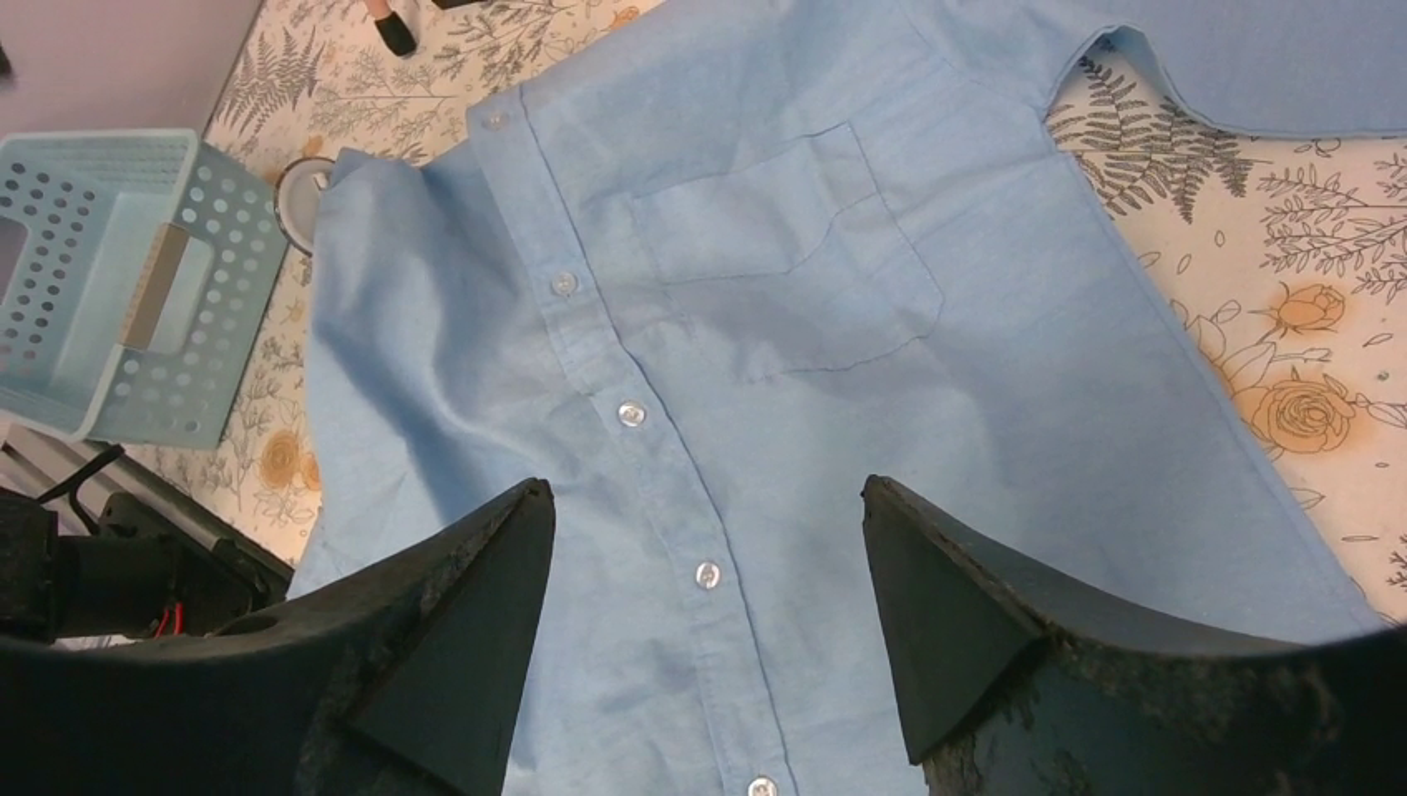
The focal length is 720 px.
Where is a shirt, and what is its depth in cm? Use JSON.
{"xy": [754, 281], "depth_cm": 34.1}
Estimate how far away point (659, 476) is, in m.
0.330
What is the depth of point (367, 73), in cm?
53.0
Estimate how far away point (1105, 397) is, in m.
0.270
